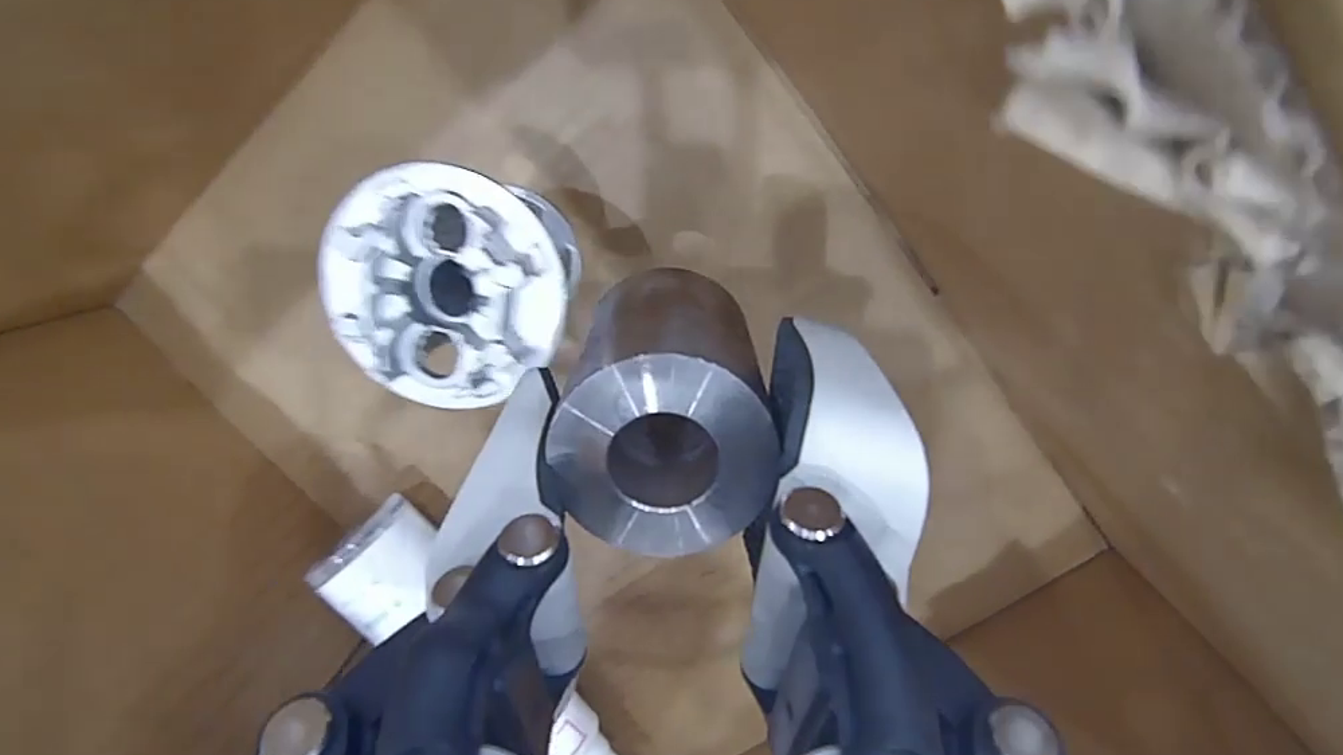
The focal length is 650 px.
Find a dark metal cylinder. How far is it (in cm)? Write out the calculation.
Position in the image: (662, 446)
Opposite edges: (545, 445), (763, 387)
Size in pixels = √((763 - 545)² + (445 - 387)²) = 226 px
Real size ≈ 3.6 cm
Depth = focal length × real size / size in pixels = 650 × 3.6 / 226 = 10.4 cm
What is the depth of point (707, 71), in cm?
19.0
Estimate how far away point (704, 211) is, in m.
0.203
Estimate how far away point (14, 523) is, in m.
0.160
